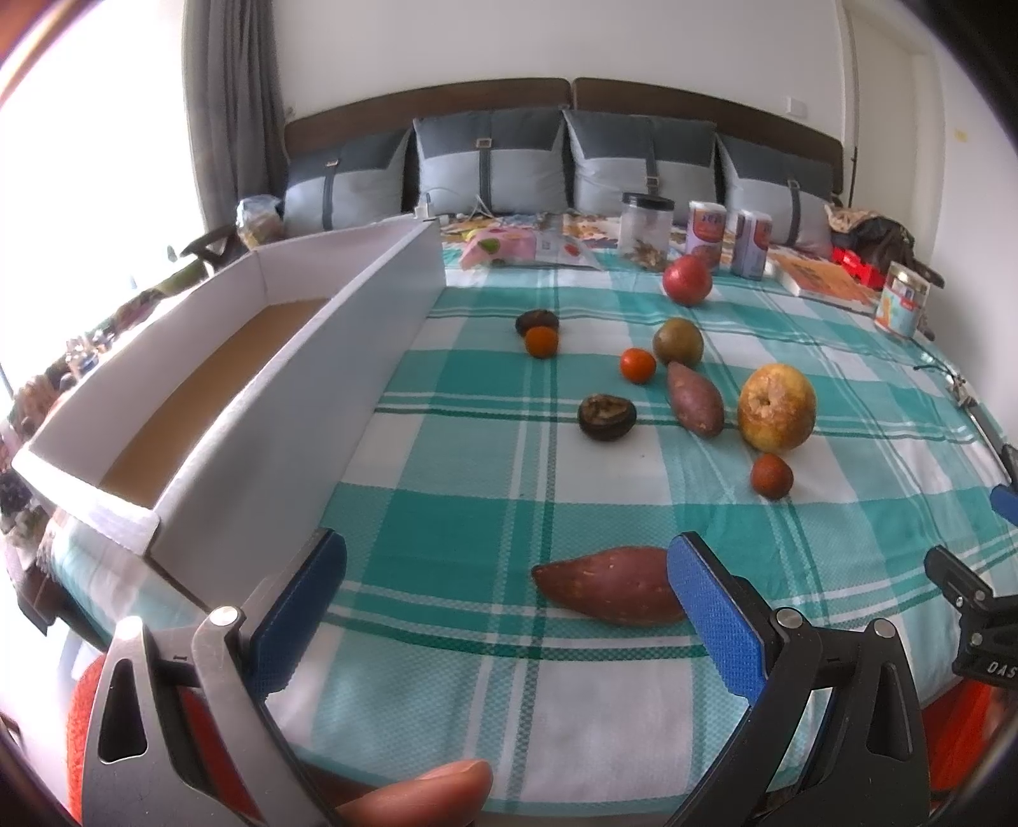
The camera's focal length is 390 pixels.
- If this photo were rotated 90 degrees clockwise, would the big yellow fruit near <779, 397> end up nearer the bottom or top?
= bottom
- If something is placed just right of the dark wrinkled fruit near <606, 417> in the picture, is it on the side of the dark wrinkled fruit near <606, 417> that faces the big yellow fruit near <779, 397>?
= yes
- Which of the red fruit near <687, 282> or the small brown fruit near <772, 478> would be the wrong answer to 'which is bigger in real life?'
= the small brown fruit
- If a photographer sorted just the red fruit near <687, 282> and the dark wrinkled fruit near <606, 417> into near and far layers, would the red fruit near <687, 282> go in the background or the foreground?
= the background
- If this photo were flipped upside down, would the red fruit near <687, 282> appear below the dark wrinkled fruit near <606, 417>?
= yes
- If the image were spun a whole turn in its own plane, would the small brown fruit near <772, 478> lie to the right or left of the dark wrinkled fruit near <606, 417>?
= right
